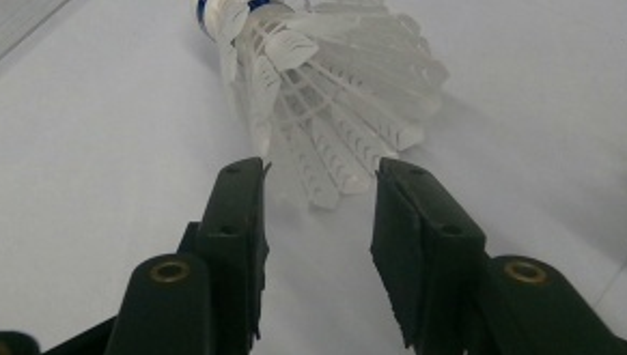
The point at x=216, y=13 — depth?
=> Depth: 16.5 cm.
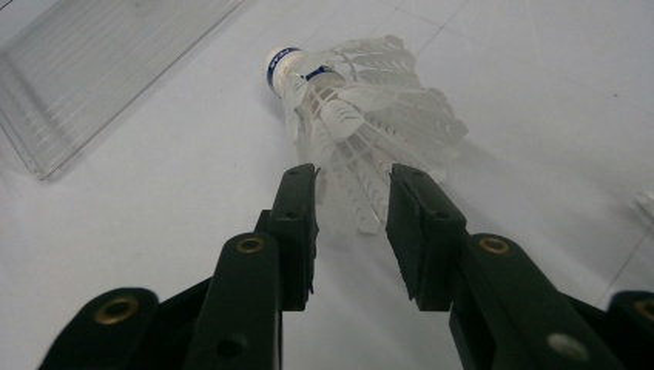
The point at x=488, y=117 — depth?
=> Depth: 15.4 cm.
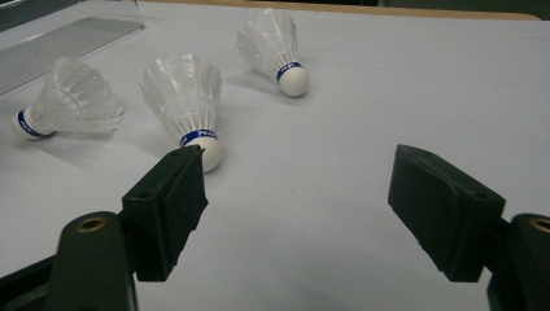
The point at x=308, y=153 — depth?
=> Depth: 20.1 cm.
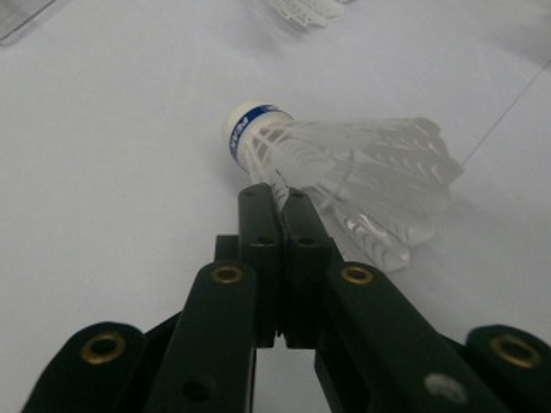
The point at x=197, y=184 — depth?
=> Depth: 15.4 cm.
